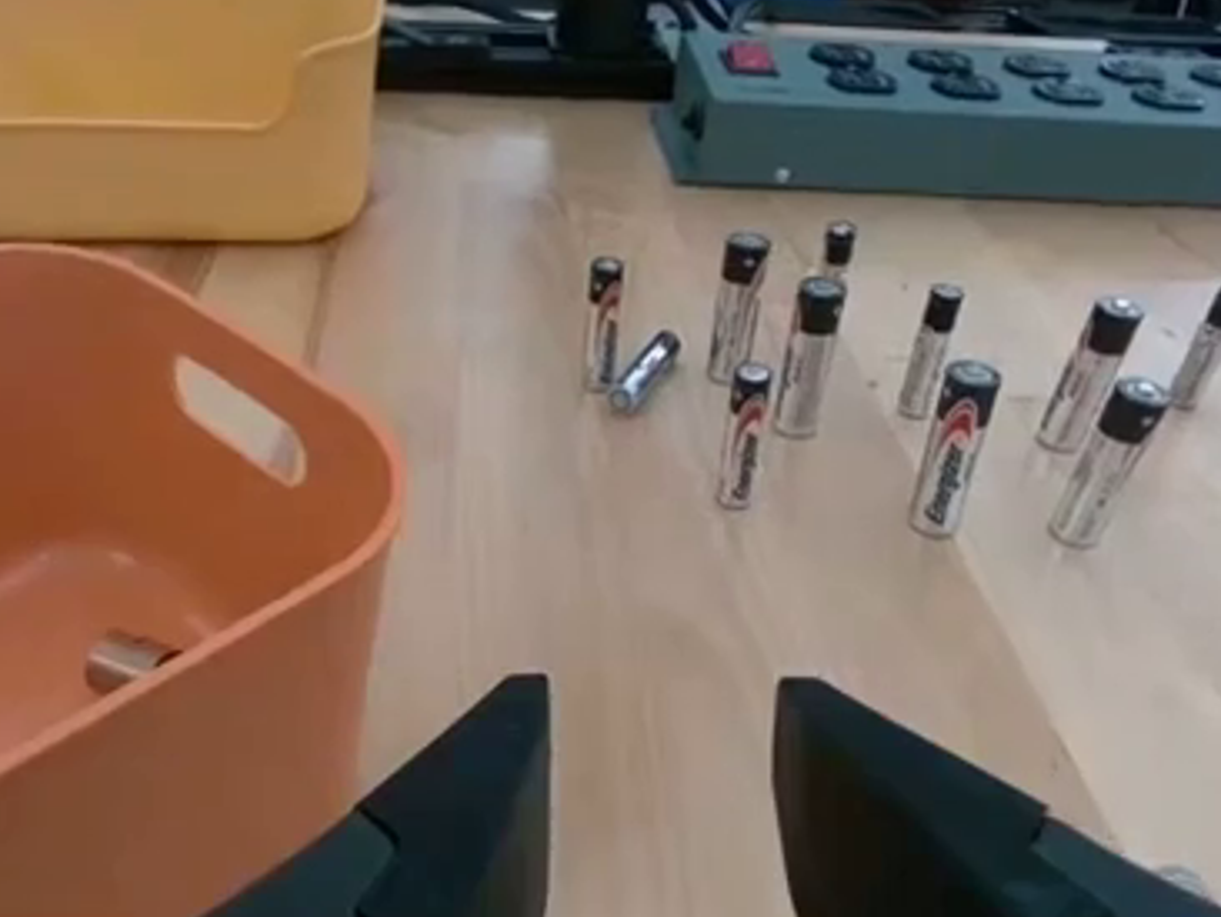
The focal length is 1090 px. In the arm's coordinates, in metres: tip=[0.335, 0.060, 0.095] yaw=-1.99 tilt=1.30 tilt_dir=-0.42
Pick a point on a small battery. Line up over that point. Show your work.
Small battery: pixel (1112, 321)
Going straight down, the gripper lands: below the picture
Offset right in the picture ≈ 0.148 m
Offset up in the picture ≈ 0.216 m
Picture right, in the arm's axes = (cos(yaw), sin(yaw)) = (cos(-1.99), sin(-1.99)) = (-0.407, -0.913)
Picture up, in the arm's axes = (-sin(yaw), cos(yaw)) = (0.913, -0.407)
Move = offset right · picture right + offset up · picture up = 0.148 · (-0.407, -0.913) + 0.216 · (0.913, -0.407) = (0.137, -0.223) m
Goal = tip + move = (0.335, 0.060) + (0.137, -0.223) = (0.472, -0.163) m
Distance to move = √(0.137² + (-0.223)²) = 0.262 m
Lined up already (within 0.02 m)? 0.262 ≥ 0.02, so no
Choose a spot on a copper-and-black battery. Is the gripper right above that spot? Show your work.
Copper-and-black battery: pixel (748, 248)
Going straight down, the gripper lands: below the picture
Offset right in the picture ≈ 0.044 m
Offset up in the picture ≈ 0.248 m
Picture right, in the arm's axes = (cos(yaw), sin(yaw)) = (cos(-1.99), sin(-1.99)) = (-0.407, -0.913)
Picture up, in the arm's axes = (-sin(yaw), cos(yaw)) = (0.913, -0.407)
Move = offset right · picture right + offset up · picture up = 0.044 · (-0.407, -0.913) + 0.248 · (0.913, -0.407) = (0.209, -0.141) m
Goal = tip + move = (0.335, 0.060) + (0.209, -0.141) = (0.544, -0.081) m
Distance to move = √(0.209² + (-0.141)²) = 0.252 m
Lined up (within 0.02 m)? 0.252 ≥ 0.02, so no
